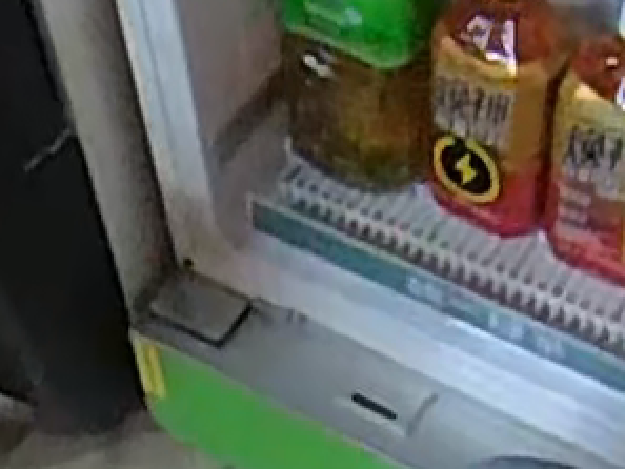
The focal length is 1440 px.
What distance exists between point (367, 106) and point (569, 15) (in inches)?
6.07

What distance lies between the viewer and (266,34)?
1.02 metres

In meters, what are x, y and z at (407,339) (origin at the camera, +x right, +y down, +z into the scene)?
(0.067, 0.075, 1.023)

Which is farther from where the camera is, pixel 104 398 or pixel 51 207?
pixel 104 398

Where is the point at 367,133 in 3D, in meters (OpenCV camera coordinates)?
(0.039, -0.072, 1.019)

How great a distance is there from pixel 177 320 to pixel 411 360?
187mm

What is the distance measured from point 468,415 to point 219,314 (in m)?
0.21

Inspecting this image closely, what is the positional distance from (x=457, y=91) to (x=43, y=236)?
0.32 metres

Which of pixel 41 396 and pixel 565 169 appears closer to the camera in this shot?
pixel 565 169

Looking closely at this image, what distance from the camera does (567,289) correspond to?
1.00m

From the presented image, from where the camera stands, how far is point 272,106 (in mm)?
1073

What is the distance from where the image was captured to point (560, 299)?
1003mm

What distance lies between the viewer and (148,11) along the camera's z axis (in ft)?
3.04

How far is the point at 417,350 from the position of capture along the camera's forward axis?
1.02 meters

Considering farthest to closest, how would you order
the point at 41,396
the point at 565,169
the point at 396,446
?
the point at 41,396 → the point at 396,446 → the point at 565,169

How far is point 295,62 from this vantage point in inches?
40.27

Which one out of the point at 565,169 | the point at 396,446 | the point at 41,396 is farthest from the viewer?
the point at 41,396

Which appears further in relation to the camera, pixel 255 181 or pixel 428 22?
pixel 255 181

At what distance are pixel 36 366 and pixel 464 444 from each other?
0.35 meters

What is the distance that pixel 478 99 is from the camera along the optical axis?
37.41 inches

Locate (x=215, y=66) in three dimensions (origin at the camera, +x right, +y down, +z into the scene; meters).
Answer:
(-0.069, -0.120, 1.030)

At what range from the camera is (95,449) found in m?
1.24

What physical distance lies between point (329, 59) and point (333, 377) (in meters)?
0.23
